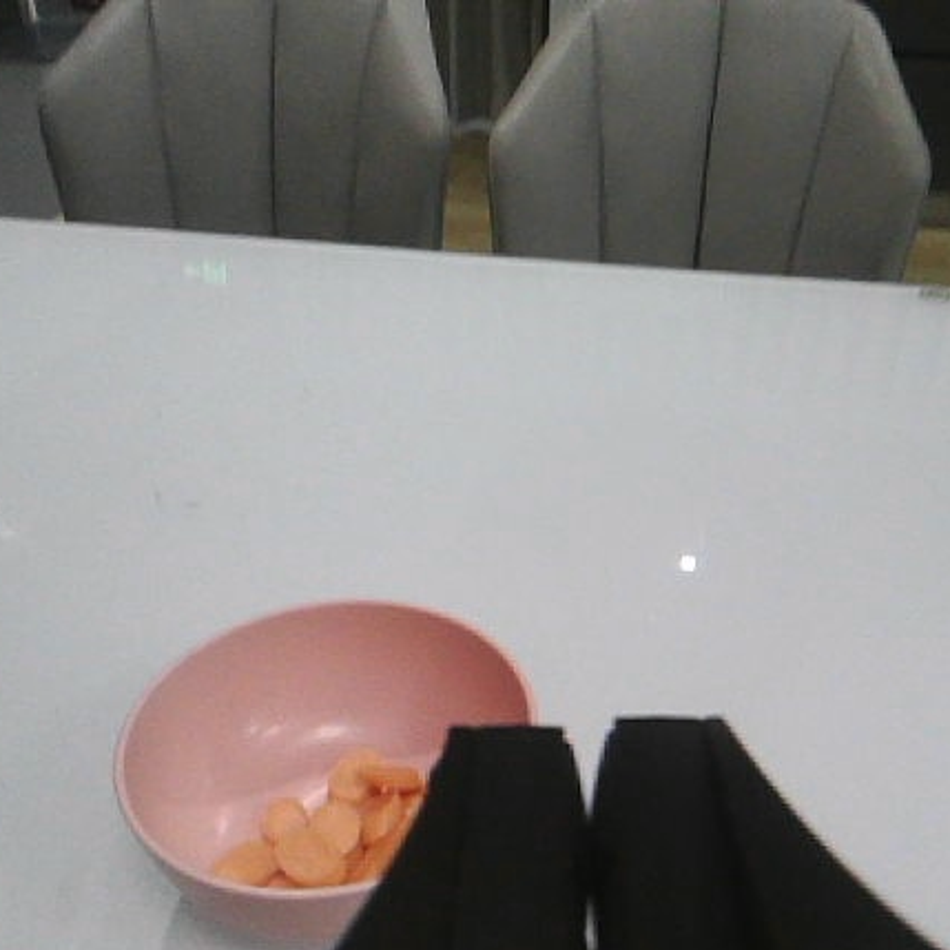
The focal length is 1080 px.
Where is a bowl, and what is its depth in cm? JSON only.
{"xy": [246, 725], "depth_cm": 40.4}
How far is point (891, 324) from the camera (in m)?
0.79
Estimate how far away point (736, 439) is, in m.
0.64
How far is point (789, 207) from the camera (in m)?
1.20
